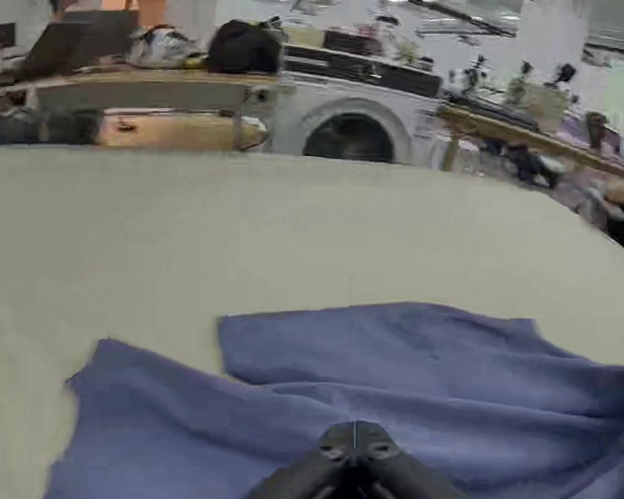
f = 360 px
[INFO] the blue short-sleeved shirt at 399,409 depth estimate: 23.3 cm
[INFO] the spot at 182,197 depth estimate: 58.6 cm
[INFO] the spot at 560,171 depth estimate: 353.1 cm
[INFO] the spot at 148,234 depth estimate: 46.2 cm
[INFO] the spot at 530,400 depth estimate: 27.1 cm
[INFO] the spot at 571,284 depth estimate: 51.7 cm
